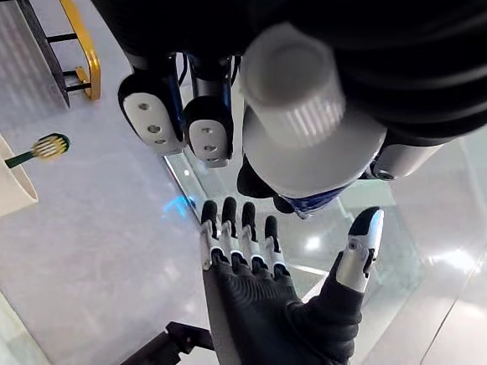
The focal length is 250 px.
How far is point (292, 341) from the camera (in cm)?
12.9
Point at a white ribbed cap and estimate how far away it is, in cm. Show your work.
Pixel: (291, 86)
Endpoints: (261, 34), (329, 135)
Apparent size = sqrt((329 - 261)^2 + (135 - 34)^2) = 122 px
Actual size: about 3.1 cm
Distance = focal length * actual size / apparent size = 250 * 3.1 / 122 = 6.4 cm
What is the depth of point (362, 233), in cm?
14.3
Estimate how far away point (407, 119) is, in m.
0.059
